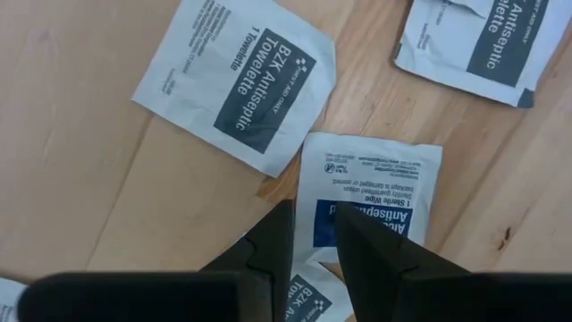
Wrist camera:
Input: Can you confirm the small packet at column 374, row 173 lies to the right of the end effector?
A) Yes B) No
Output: A)
